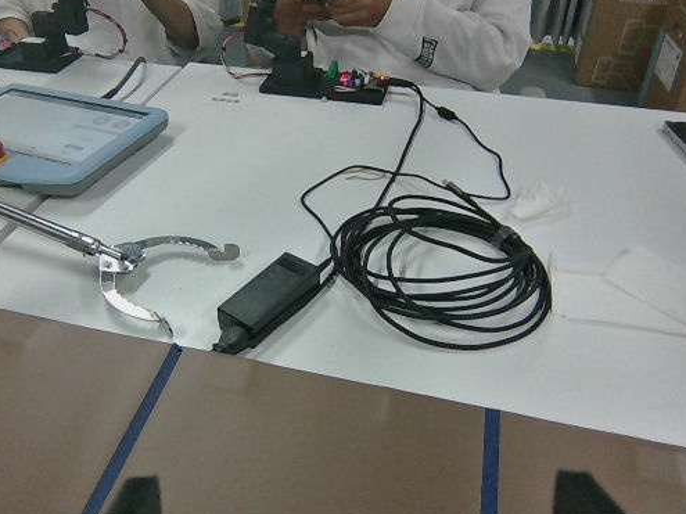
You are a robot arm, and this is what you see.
Q1. Estimate the distance between the camera and point [561, 338]. Tell me briefly.
A1. It's roughly 62 cm from the lens.

Q2. Estimate the distance between the camera and the teach pendant at [42, 132]. Tell me briefly.
A2. It's roughly 84 cm from the lens.

Q3. Estimate the distance between the camera and point [229, 176]. Tell me briefly.
A3. It's roughly 82 cm from the lens.

